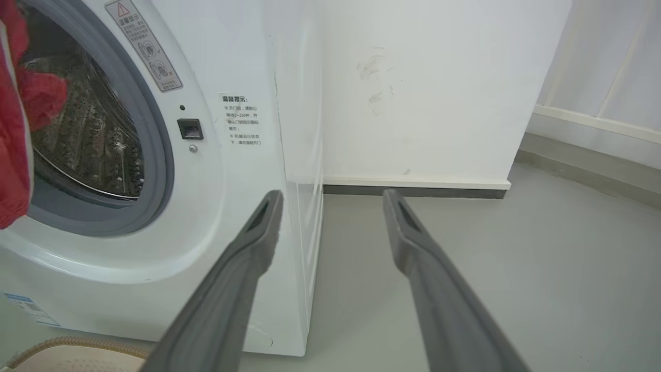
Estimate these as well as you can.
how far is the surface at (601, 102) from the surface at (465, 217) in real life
Approx. 888 mm.
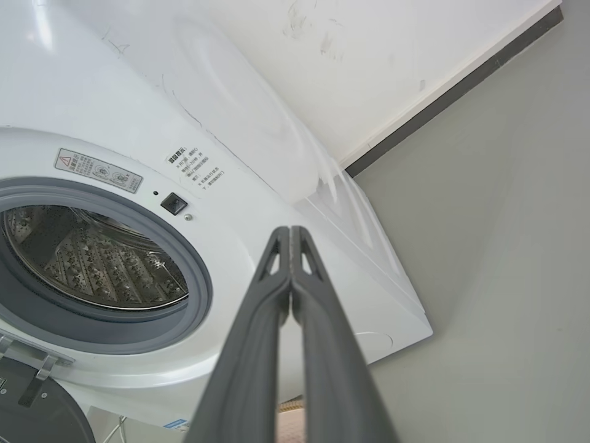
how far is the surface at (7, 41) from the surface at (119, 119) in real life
Approx. 96 mm.
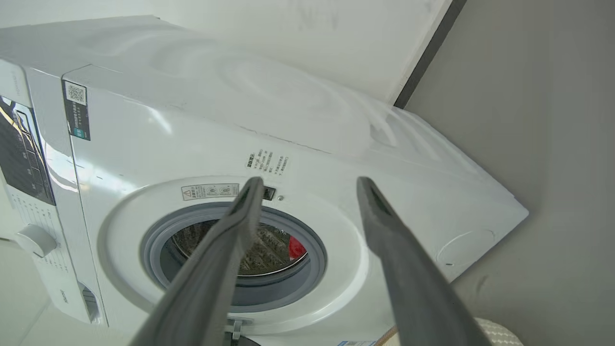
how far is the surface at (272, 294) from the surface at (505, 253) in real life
Approx. 504 mm.
